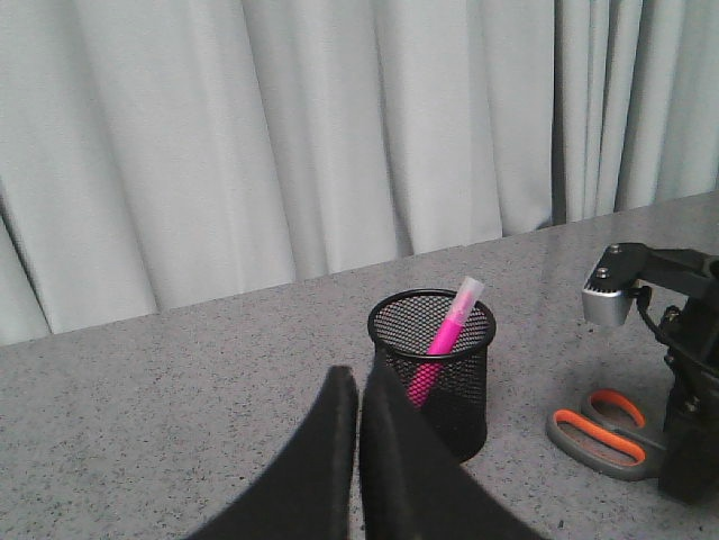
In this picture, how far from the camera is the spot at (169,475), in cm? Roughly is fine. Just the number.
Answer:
40
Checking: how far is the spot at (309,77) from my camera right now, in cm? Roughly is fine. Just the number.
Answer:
58
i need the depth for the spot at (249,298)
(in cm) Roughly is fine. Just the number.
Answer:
63
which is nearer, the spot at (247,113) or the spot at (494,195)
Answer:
spot at (247,113)
